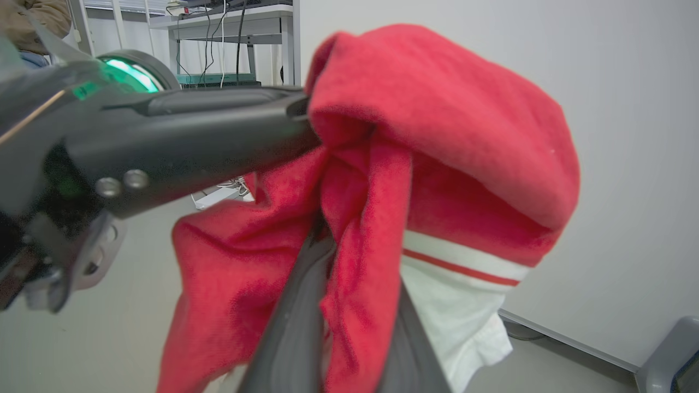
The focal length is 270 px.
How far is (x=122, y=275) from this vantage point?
801 millimetres

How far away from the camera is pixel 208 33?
113.7 cm

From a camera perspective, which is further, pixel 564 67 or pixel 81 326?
pixel 81 326

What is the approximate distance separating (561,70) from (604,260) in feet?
1.230

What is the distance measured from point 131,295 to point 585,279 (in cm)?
113.1

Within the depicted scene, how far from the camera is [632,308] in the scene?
499 millimetres

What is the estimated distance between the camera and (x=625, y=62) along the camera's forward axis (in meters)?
0.398

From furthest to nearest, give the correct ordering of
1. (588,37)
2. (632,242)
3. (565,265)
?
(565,265)
(632,242)
(588,37)

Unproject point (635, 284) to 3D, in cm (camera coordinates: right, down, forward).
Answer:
(56.0, 17.5, 48.4)

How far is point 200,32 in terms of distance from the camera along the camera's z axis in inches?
46.43

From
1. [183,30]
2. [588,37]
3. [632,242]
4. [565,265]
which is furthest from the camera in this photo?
[183,30]

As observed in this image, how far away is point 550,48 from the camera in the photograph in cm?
44.9

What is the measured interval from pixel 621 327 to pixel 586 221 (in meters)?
0.250

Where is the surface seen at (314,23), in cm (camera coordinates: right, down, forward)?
(-8.7, -45.5, 69.9)

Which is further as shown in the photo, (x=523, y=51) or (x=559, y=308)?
(x=559, y=308)

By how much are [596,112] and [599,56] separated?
90 millimetres

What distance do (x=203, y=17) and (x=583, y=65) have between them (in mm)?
1272

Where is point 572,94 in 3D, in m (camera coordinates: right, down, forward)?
(0.396, -0.176, 0.453)

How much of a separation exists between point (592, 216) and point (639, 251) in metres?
0.101

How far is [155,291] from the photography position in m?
0.753

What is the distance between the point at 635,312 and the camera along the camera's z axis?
0.496 meters

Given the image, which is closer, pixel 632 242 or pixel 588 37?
pixel 588 37

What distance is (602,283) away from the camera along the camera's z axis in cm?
51.6
